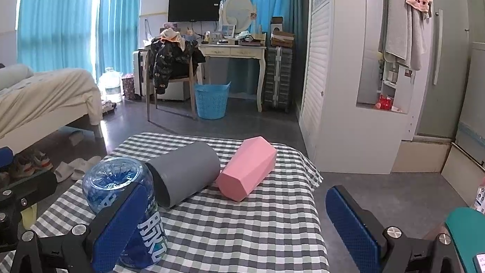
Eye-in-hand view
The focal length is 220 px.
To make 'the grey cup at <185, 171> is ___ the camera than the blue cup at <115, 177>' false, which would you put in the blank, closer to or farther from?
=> closer to
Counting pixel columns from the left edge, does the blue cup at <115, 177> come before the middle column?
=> yes
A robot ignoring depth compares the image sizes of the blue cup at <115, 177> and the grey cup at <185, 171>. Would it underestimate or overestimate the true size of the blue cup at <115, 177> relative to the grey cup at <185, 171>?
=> overestimate
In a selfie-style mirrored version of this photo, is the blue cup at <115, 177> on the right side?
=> yes
